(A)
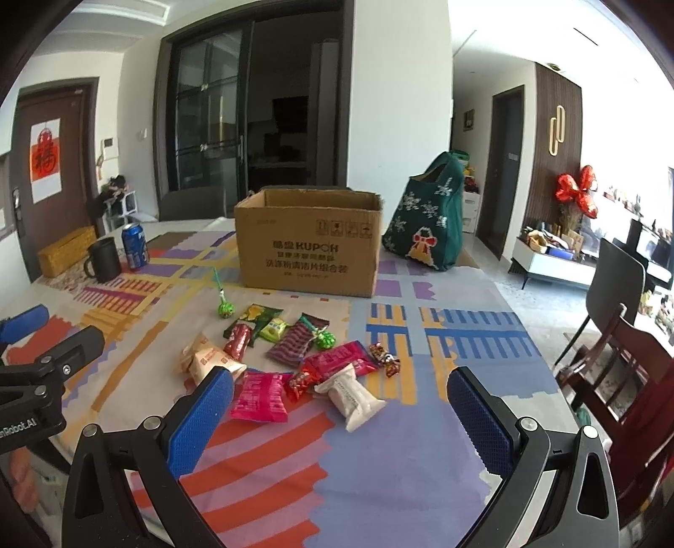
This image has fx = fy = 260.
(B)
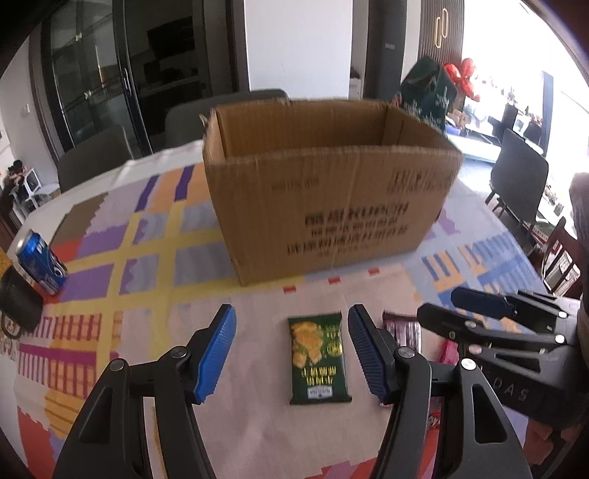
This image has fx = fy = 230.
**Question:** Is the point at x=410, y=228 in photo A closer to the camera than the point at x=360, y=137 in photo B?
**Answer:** Nope.

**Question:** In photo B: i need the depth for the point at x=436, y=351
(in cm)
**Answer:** 18.5cm.

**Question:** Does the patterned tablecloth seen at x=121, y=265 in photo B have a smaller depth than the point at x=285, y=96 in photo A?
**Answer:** Yep.

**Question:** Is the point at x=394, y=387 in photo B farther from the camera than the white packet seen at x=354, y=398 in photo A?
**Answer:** Nope.

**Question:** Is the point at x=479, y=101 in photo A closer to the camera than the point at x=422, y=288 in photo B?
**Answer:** Nope.

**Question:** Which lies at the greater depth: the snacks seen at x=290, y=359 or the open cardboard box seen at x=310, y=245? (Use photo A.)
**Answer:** The open cardboard box.

